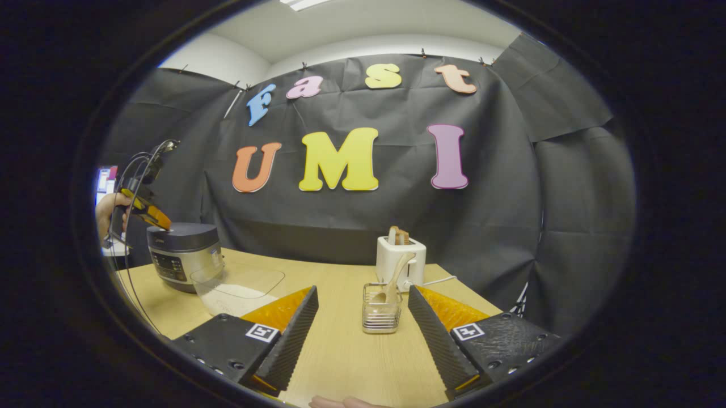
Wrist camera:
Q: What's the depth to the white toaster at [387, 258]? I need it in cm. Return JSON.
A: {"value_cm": 49.7}
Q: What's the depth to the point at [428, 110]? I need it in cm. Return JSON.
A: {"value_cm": 62.7}
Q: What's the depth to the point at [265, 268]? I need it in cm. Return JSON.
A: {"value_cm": 64.5}
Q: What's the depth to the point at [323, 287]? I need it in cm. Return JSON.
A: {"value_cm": 53.4}
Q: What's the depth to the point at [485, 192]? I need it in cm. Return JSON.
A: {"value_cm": 60.8}
